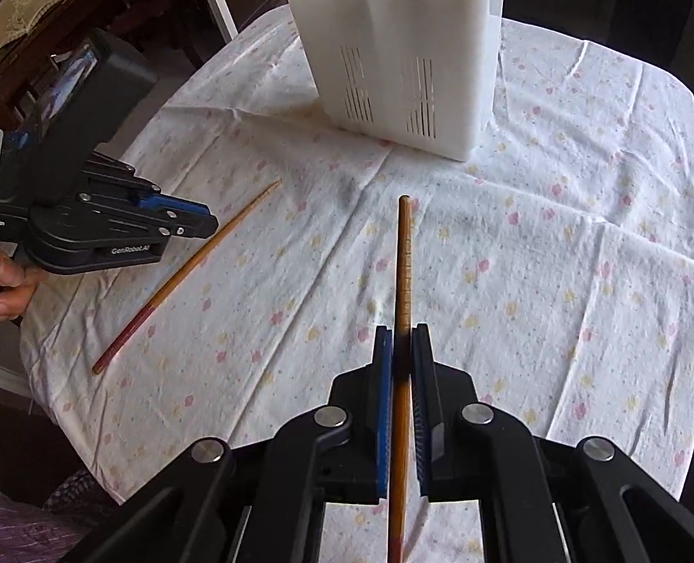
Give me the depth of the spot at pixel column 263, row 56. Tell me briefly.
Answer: Close to 41.7 cm.
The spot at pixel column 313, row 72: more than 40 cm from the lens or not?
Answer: no
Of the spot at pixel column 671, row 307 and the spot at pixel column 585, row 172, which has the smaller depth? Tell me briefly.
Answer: The spot at pixel column 671, row 307 sits closer.
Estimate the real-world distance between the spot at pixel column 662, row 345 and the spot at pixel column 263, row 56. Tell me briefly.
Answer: 50.3 cm or so.
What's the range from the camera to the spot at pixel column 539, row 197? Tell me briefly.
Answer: Close to 26.0 cm.
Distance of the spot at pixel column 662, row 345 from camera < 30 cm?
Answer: yes
